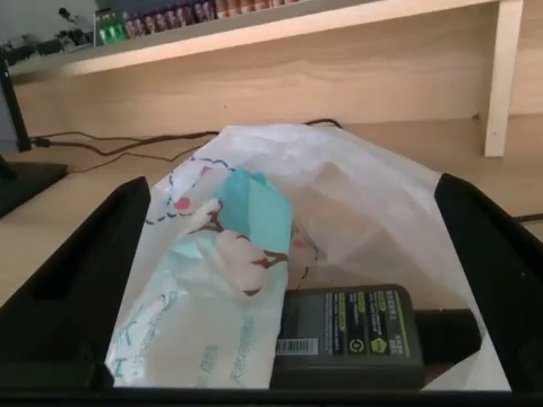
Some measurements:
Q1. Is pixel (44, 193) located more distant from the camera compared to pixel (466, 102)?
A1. yep

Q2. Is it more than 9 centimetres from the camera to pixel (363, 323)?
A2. yep

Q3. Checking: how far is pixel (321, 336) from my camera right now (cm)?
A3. 21.4 centimetres

